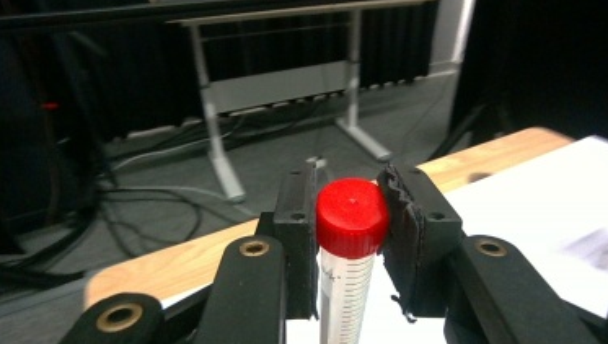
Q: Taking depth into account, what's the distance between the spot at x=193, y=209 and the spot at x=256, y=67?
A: approx. 0.88 m
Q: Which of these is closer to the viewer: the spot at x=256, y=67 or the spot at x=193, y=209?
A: the spot at x=193, y=209
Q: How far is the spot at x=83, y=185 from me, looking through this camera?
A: approx. 1.39 m
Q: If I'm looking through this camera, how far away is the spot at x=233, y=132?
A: approx. 1.99 m
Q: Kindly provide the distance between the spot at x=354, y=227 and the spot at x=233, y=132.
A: approx. 1.97 m
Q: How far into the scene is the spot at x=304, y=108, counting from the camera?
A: approx. 2.28 m
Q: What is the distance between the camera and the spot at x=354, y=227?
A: approx. 0.08 m
